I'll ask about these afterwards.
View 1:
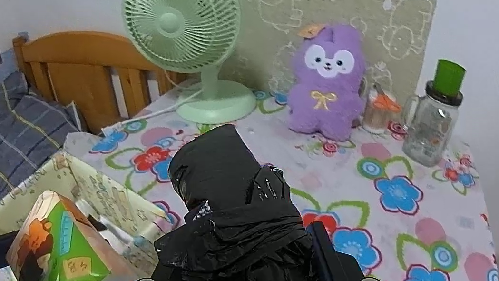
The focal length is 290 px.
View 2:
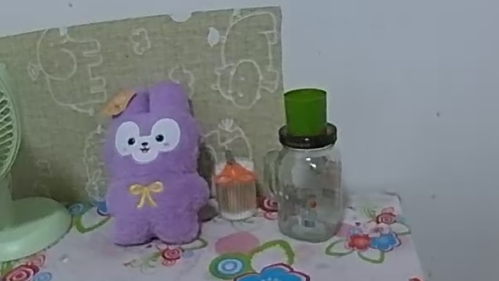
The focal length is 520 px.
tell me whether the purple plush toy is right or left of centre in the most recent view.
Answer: Left.
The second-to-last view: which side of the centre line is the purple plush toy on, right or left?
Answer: Right.
